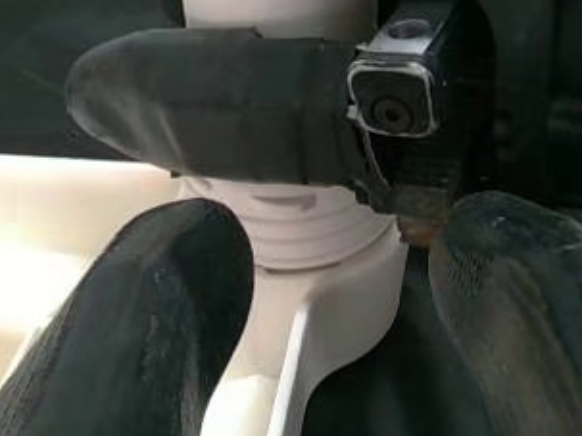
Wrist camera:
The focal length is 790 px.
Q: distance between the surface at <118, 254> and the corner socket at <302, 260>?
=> 8.8 centimeters
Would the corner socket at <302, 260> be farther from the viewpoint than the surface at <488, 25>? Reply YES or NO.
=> YES
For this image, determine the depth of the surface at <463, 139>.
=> 11.3 centimeters
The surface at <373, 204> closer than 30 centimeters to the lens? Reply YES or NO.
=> YES
